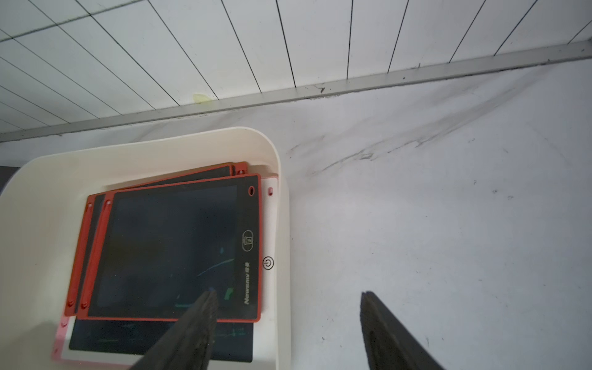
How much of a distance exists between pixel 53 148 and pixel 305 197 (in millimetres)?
500

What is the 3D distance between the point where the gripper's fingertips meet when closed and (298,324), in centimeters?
14.0

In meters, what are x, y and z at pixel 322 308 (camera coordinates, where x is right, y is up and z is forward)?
(0.034, -0.116, 0.209)

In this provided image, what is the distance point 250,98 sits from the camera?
33.9 centimetres

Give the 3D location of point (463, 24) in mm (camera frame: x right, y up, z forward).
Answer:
(202, 171, 237)

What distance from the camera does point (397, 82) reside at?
28.8 cm

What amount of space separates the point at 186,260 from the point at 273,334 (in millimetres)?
123

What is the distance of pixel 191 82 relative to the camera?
1.051 feet

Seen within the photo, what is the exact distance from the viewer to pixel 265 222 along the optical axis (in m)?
0.238

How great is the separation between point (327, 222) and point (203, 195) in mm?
154

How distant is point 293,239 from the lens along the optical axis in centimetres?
23.7

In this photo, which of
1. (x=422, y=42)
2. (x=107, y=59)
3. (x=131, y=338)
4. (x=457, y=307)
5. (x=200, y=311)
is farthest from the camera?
(x=107, y=59)

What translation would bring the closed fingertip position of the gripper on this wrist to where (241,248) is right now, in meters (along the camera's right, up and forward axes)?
(-0.051, -0.014, 0.130)

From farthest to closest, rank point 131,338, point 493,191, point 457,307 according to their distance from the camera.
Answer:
1. point 131,338
2. point 493,191
3. point 457,307

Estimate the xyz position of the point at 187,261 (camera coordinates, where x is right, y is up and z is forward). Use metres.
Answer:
(-0.115, -0.082, 0.237)

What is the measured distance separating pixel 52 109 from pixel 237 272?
0.467 metres

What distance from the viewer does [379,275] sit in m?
0.207

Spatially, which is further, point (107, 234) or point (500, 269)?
point (107, 234)

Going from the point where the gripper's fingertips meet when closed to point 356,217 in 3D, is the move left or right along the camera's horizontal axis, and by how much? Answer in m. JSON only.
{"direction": "right", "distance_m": 0.075}

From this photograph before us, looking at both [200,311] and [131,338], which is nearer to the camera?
[200,311]

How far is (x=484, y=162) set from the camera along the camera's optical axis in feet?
0.719

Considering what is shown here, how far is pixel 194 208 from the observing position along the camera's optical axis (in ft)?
0.841

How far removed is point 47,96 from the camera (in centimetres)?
35.4

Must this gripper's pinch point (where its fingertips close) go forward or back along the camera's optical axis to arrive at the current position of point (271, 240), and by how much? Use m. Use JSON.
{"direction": "forward", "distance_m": 0.136}

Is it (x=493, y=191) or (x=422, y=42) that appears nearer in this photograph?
(x=493, y=191)

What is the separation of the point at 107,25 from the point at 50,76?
0.539ft

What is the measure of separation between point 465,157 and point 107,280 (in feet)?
1.428
